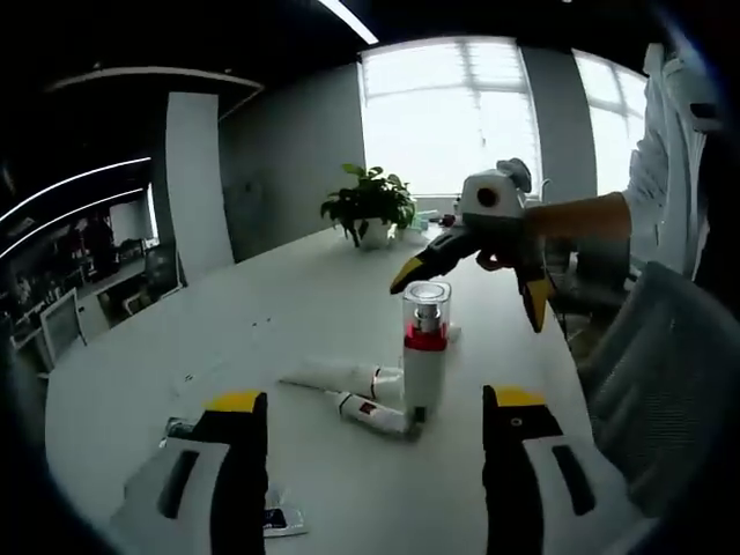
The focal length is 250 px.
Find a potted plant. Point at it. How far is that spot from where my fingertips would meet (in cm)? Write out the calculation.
Where the fingertips would meet: at (370, 372), depth ≈ 12.4 cm
Potted plant: at (365, 208), depth ≈ 94.1 cm
Ahead = object depth − fingertip depth = 94.1 − 12.4 = 81.7 cm
Right of the fingertips ≈ -3.4 cm
Down from the fingertips ≈ -32.3 cm
Distance = √(ahead² + right² + down²) = √(81.7² + (-3.4)² + (-32.3)²) = 87.9 cm
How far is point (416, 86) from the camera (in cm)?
190.4
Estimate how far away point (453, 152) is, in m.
2.048
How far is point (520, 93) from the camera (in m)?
1.538
